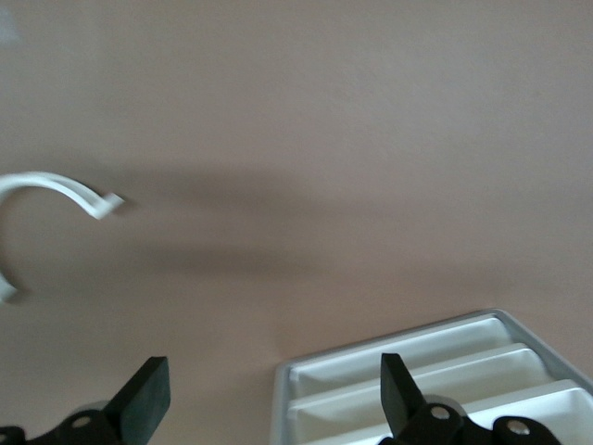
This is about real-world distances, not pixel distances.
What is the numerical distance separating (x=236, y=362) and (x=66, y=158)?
30.4 centimetres

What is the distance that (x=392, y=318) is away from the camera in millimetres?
440

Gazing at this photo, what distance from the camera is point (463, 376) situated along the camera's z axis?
0.35 metres

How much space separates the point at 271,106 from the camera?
37.3cm

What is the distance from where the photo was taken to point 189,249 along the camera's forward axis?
410 millimetres

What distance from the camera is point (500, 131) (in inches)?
15.21

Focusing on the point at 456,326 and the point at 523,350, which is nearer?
the point at 523,350

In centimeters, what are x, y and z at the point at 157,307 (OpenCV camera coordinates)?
(-17.0, 9.6, 42.8)

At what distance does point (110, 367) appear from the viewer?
447 millimetres

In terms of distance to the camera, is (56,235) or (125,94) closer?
(125,94)

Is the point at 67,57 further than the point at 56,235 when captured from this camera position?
No

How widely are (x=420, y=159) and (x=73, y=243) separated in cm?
39.9

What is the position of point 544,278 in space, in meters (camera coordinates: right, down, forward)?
(0.296, 0.063, 0.430)

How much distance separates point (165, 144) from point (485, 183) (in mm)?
353

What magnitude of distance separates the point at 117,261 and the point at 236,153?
0.615 ft

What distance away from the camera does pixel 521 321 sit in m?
0.44

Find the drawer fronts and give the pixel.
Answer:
[417,371]

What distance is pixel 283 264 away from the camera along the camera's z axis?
0.42 meters
